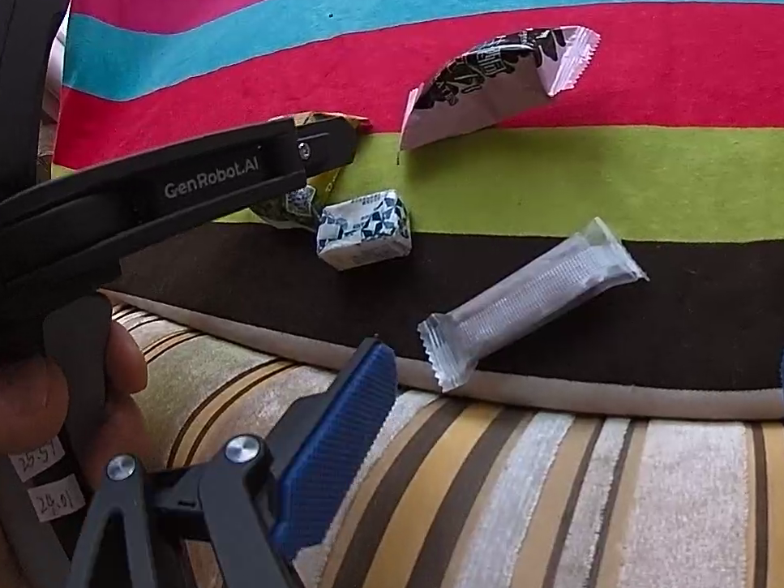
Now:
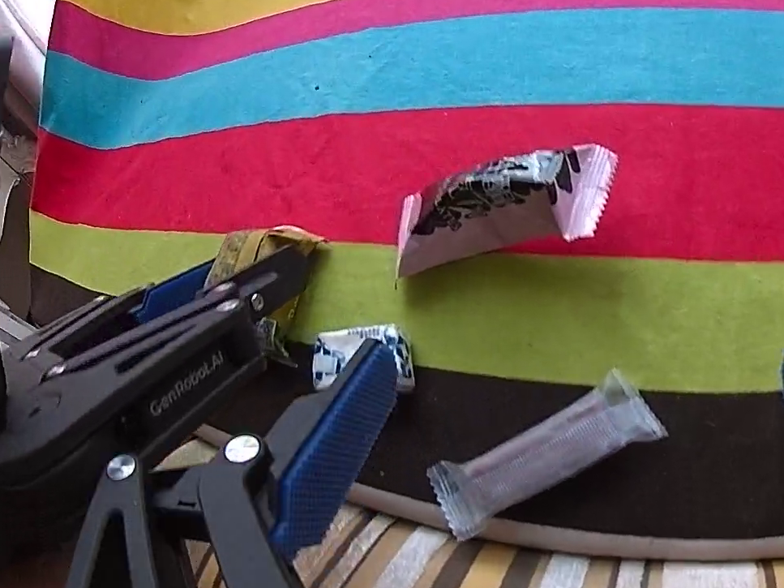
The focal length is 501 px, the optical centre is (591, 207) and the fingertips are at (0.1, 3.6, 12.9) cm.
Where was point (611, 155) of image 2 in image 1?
[594, 35]
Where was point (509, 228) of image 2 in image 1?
[502, 103]
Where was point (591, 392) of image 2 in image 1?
[573, 236]
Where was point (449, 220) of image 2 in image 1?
[447, 94]
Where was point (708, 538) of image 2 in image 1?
[692, 389]
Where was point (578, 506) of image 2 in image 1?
[562, 353]
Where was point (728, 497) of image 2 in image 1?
[711, 345]
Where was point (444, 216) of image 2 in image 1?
[443, 91]
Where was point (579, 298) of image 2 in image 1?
[565, 161]
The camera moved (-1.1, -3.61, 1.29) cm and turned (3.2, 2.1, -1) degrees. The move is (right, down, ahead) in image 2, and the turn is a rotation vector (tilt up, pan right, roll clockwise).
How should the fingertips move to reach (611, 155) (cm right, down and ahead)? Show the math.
Same point in image 1: (594, 35)
Lens distortion: too large to triangulate
Depth ≈ 16.5 cm
Right of the camera = (x - centre x) × depth / focal length = (611 - 591) × 16.5 / 501 = 0.7 cm
Down from the camera = (y - centre y) × depth / focal length = (155 - 207) × 16.5 / 501 = -1.7 cm
Offset = (right, down, depth) - fingertips = (0.7, -1.7, 16.5) - (0.1, 3.6, 12.9) = (0.6, -5.3, 3.6) cm
Between the fingers? no
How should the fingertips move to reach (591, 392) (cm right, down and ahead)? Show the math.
Same point in image 1: (573, 236)
Lens distortion: too large to triangulate
Depth ≈ 13.6 cm
Right of the camera ≈ 0.0 cm
Down from the camera ≈ 5.3 cm
Offset = (right, down, depth) - fingertips = (0.0, 5.3, 13.6) - (0.1, 3.6, 12.9) = (-0.1, 1.7, 0.7) cm
Between the fingers? maybe
